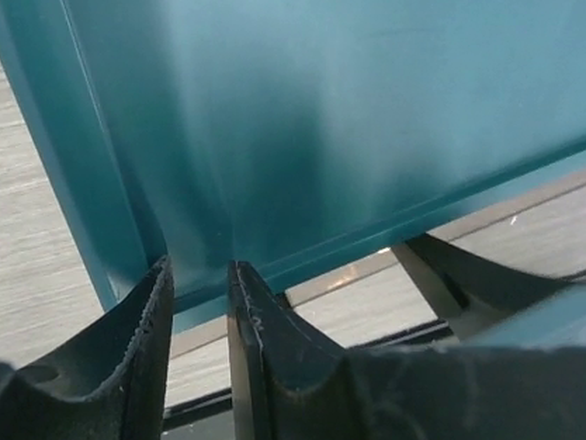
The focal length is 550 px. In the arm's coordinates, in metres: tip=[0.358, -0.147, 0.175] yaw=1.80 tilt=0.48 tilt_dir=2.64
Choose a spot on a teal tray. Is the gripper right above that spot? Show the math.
Teal tray: at (283, 63)
Going straight down, the gripper lands at: (172, 214)
Gap right in the image ≈ 0.045 m
Gap up in the image ≈ 0.037 m
Image right, in the arm's axes = (cos(yaw), sin(yaw)) = (cos(1.80), sin(1.80)) = (-0.227, 0.974)
Image up, in the arm's axes = (-sin(yaw), cos(yaw)) = (-0.974, -0.227)
Move = gap right × image right + gap up × image up = 0.045 × (-0.227, 0.974) + 0.037 × (-0.974, -0.227) = (-0.046, 0.035) m
Target = tip + move = (0.358, -0.147) + (-0.046, 0.035) = (0.312, -0.112) m
Distance to move = √((-0.046)² + 0.035²) = 0.058 m
Lined up (within 0.02 m)? 0.058 ≥ 0.02, so no
